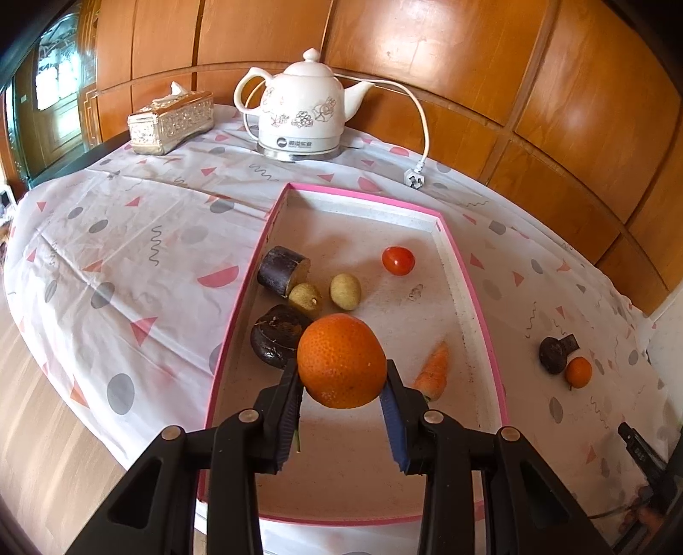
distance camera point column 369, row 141 0.443 m
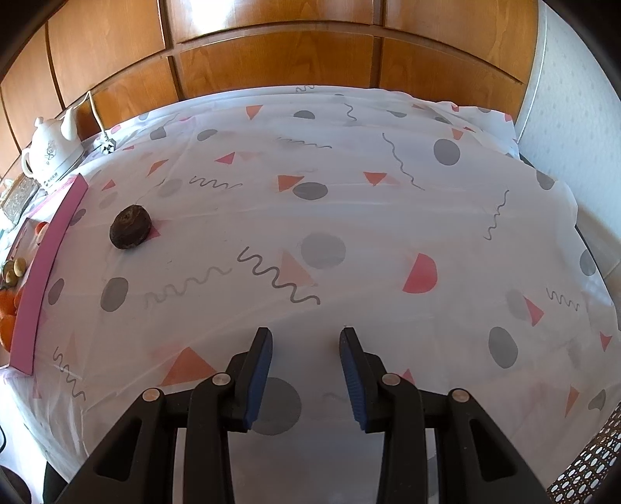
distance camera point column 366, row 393 0.072 m
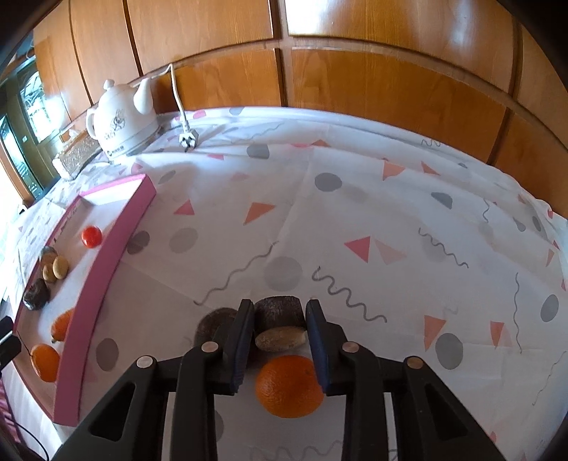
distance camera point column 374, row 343 0.133 m
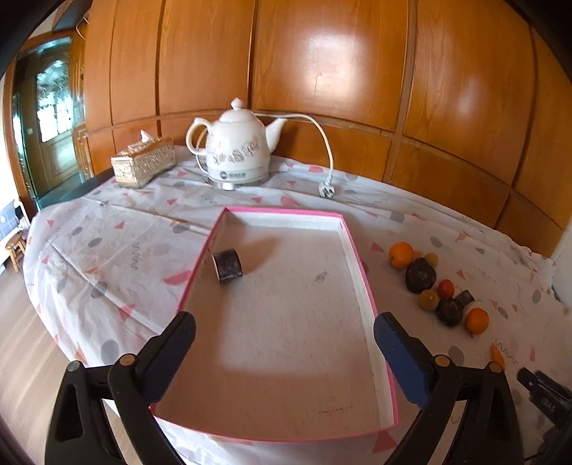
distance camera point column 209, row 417 0.134 m
